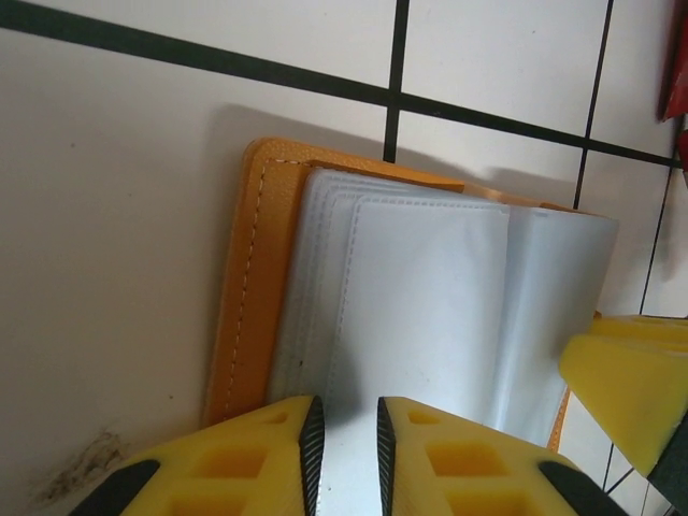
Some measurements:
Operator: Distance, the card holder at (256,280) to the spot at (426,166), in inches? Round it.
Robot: 2 inches.
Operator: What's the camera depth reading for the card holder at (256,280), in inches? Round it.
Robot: 3 inches.
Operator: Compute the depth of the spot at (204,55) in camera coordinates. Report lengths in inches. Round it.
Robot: 3 inches.
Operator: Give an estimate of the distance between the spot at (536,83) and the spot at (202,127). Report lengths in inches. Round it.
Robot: 4 inches.
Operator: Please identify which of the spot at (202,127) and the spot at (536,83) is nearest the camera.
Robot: The spot at (202,127).
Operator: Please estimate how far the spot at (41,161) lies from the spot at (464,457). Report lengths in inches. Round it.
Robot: 3 inches.
